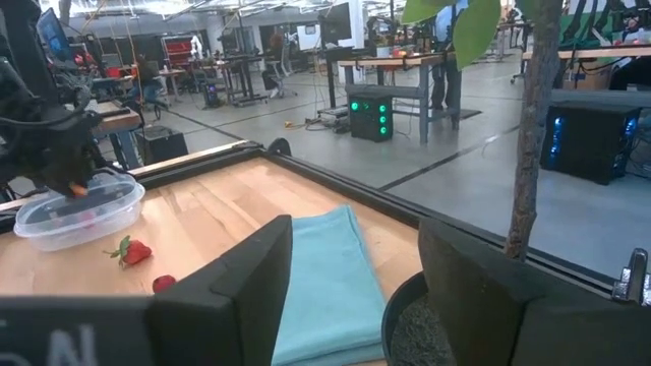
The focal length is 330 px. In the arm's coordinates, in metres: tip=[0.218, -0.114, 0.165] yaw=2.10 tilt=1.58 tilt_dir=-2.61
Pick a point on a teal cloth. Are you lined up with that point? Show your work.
Teal cloth: pixel (330, 275)
Where the gripper would land if lowered vertically: below the picture
Error right in the picture: about -0.025 m
Error up in the picture: about 0.209 m
Picture right, in the arm's axes = (cos(yaw), sin(yaw)) = (cos(2.10), sin(2.10)) = (-0.505, 0.863)
Picture up, in the arm's axes = (-sin(yaw), cos(yaw)) = (-0.863, -0.505)
Move = error right * picture right + error up * picture up = -0.025 * (-0.505, 0.863) + 0.209 * (-0.863, -0.505) = (-0.168, -0.127) m
Goal = tip + move = (0.218, -0.114) + (-0.168, -0.127) = (0.050, -0.241) m
Length of the move = sqrt((-0.168)^2 + (-0.127)^2) = 0.211 m
Lined up (within 0.02 m)? 0.211 >= 0.02, so no
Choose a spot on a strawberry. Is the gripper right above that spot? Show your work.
Strawberry: pixel (133, 250)
Where the gripper would land if lowered vertically: below the picture
Error right in the picture: about -0.290 m
Error up in the picture: about 0.290 m
Picture right, in the arm's axes = (cos(yaw), sin(yaw)) = (cos(2.10), sin(2.10)) = (-0.505, 0.863)
Picture up, in the arm's axes = (-sin(yaw), cos(yaw)) = (-0.863, -0.505)
Move = error right * picture right + error up * picture up = -0.290 * (-0.505, 0.863) + 0.290 * (-0.863, -0.505) = (-0.104, -0.397) m
Goal = tip + move = (0.218, -0.114) + (-0.104, -0.397) = (0.114, -0.511) m
Length of the move = sqrt((-0.104)^2 + (-0.397)^2) = 0.410 m
Lined up (within 0.02 m)? 0.410 >= 0.02, so no
